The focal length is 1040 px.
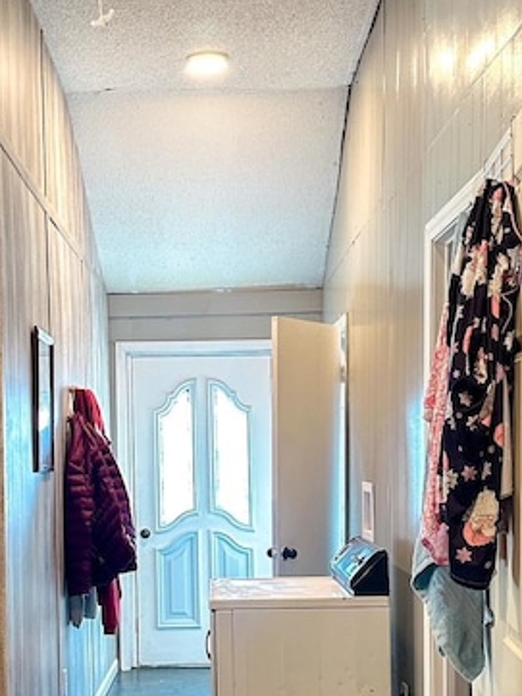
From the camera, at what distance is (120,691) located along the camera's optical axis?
18.0 feet

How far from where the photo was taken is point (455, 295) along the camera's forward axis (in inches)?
79.5

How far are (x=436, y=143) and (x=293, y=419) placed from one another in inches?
84.4

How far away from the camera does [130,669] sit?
6.09 metres

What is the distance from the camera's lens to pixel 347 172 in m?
5.05

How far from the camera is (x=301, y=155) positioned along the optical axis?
5315mm

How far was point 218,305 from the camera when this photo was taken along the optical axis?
6.39m

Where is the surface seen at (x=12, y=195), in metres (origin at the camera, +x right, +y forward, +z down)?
(-0.79, 3.38, -0.47)

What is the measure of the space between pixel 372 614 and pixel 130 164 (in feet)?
9.41

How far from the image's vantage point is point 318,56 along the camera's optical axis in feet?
14.6

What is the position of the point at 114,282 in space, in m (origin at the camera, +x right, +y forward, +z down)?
(-0.86, 6.21, -0.37)

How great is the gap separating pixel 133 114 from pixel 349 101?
3.22ft

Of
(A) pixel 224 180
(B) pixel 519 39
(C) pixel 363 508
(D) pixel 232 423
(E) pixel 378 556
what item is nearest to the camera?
(B) pixel 519 39

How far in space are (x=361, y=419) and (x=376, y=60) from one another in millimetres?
1343

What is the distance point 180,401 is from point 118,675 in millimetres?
1717

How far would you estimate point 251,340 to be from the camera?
6.37m

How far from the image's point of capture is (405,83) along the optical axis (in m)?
3.47

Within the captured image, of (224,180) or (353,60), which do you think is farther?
(224,180)

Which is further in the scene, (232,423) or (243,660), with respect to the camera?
(232,423)

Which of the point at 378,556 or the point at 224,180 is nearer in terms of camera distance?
the point at 378,556

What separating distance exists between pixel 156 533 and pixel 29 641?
3.02 meters

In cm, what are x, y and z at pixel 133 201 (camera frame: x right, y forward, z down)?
(-66, 551, -73)

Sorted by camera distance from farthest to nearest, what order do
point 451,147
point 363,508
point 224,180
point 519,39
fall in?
1. point 224,180
2. point 363,508
3. point 451,147
4. point 519,39
